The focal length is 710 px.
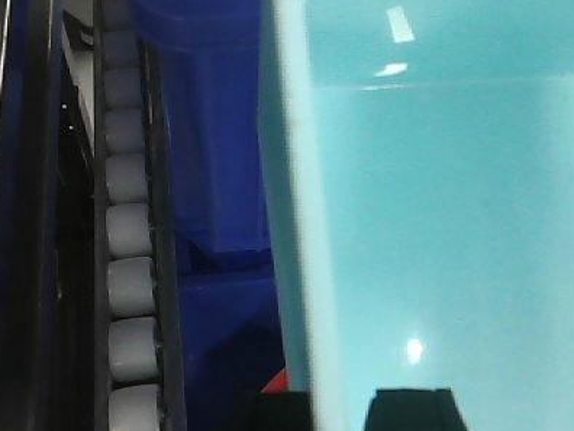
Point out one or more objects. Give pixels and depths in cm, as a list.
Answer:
- dark blue crate (212, 134): 32.5 cm
- blue bin (552, 279): 20.1 cm

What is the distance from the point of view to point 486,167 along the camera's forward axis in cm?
21.1

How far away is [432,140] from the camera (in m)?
0.214

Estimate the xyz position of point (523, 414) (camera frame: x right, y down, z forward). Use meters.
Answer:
(0.064, 0.054, 0.191)

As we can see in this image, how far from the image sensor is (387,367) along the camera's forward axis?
0.633 ft

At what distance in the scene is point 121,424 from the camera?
34.2 centimetres

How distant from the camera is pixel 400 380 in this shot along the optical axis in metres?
0.191

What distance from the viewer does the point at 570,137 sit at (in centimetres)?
21.4

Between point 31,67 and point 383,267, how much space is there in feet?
1.091

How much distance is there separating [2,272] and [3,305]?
0.018 meters

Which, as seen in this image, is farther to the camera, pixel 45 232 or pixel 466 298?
pixel 45 232

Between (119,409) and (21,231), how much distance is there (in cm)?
11.5

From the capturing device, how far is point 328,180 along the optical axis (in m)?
0.208

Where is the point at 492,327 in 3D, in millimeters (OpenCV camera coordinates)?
(57, 31, 197)

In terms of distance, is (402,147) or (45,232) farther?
(45,232)

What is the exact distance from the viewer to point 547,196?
0.683ft

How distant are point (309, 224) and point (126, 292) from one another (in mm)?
296
